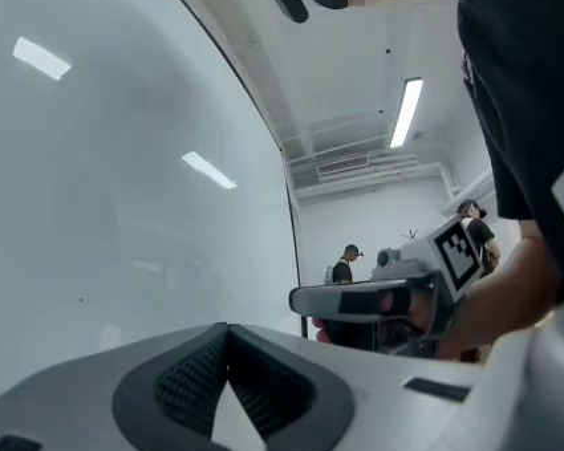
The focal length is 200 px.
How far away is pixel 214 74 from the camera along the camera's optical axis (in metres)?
0.317

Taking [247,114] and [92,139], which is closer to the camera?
[92,139]

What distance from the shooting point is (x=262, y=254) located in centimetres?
40.9

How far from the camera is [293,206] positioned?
349.9 cm

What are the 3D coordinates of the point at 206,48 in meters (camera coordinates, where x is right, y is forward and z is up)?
(-0.127, 0.301, 0.358)

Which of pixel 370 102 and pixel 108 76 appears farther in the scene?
pixel 370 102

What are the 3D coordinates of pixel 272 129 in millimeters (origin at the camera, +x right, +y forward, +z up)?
(-91, 2881, 1449)

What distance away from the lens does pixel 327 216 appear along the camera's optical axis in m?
3.880

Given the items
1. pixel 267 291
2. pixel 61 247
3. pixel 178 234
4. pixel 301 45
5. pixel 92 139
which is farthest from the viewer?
pixel 301 45

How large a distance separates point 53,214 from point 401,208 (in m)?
4.347

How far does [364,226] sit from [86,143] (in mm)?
4005

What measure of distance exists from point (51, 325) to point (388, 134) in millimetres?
4147

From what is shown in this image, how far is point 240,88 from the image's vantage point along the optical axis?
0.463 meters

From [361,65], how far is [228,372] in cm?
306.8

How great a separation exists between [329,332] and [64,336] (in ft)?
0.745

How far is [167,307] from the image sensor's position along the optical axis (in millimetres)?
149

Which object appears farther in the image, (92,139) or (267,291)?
(267,291)

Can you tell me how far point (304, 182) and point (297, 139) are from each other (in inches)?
33.99

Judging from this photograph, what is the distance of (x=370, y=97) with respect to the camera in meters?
2.589

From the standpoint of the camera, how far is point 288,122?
2.858 meters

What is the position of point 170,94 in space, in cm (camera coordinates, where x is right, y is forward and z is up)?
(-12.4, 18.7, 16.0)

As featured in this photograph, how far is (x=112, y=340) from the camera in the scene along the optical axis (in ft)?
0.299

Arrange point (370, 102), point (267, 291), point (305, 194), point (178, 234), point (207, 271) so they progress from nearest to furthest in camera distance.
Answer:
point (178, 234) < point (207, 271) < point (267, 291) < point (370, 102) < point (305, 194)
